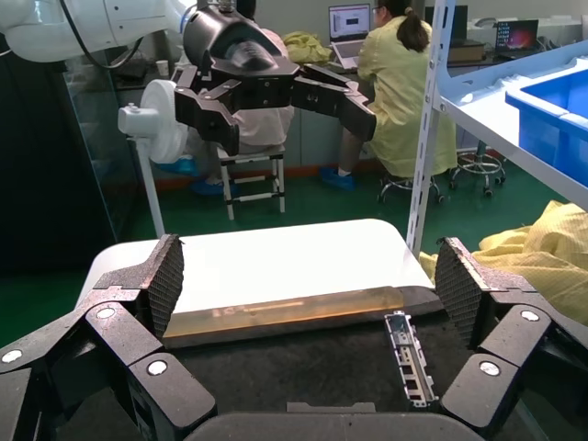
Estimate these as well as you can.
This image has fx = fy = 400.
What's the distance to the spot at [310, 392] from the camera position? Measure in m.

Around 0.470 m

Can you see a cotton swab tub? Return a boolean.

False

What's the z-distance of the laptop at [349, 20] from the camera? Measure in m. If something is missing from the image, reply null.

Around 2.523 m

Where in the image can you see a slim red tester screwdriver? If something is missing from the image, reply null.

null

